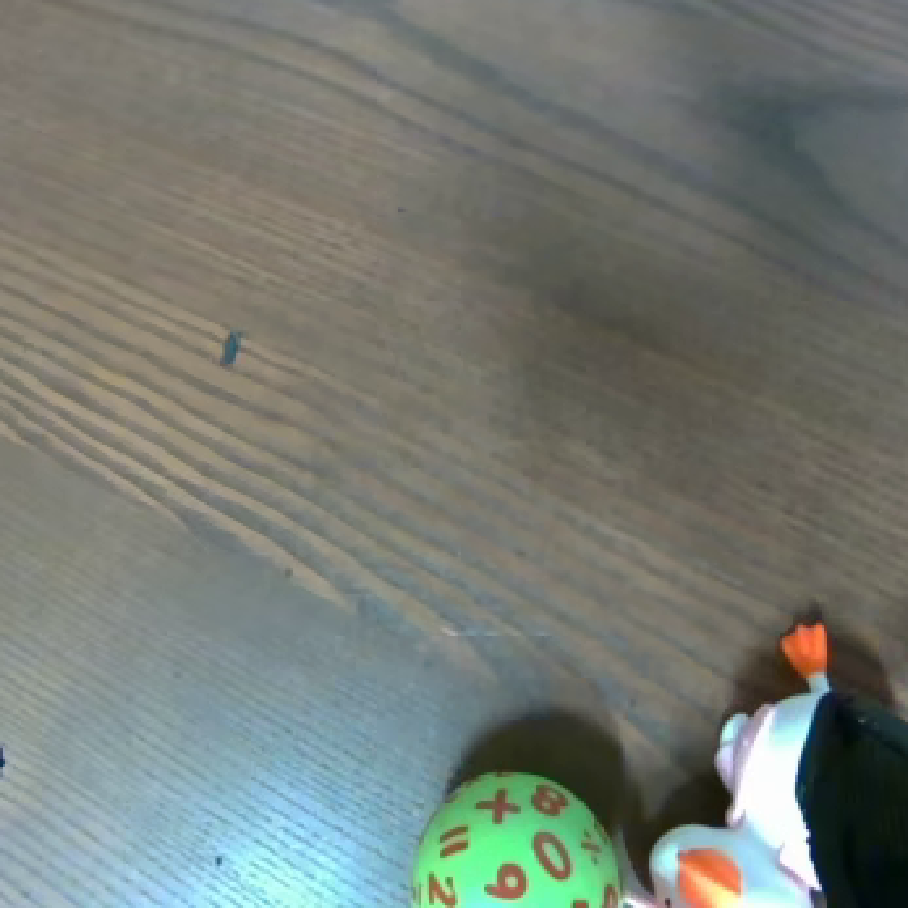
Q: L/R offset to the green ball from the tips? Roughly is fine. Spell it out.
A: Forty millimetres right
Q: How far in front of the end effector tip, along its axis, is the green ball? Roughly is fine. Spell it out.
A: One hundred two millimetres
